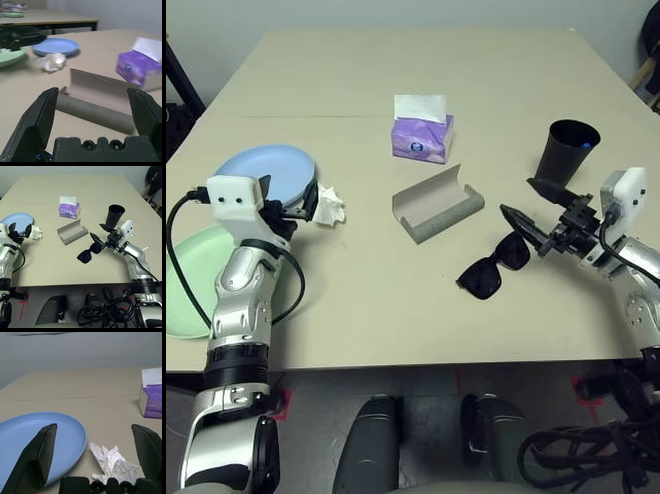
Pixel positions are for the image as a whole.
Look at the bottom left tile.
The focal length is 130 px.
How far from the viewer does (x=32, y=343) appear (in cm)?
118.6

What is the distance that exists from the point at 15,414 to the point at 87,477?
0.280m

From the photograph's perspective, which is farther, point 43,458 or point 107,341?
point 107,341

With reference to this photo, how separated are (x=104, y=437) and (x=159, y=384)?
0.652 feet

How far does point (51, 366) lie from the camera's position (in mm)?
1285

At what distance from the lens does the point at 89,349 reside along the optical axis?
121.0 centimetres

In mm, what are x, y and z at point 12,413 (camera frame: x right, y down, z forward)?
(-195, 1, 376)

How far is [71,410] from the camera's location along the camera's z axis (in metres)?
0.378

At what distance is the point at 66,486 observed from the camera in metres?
0.056

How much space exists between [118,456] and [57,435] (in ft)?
0.414

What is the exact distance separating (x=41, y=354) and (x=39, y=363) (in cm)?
7.9

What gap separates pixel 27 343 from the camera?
1183 millimetres

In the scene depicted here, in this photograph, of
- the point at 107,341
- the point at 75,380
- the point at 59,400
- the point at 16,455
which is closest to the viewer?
the point at 16,455

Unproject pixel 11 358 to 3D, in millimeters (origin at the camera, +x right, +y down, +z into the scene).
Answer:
(-655, -518, 1252)

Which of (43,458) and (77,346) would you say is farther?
(77,346)

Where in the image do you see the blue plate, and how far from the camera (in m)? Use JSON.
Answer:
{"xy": [11, 445], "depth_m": 0.243}

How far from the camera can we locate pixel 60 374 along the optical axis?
2.825ft

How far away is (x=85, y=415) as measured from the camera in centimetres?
34.5

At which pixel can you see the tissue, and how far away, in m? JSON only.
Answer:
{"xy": [112, 461], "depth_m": 0.182}
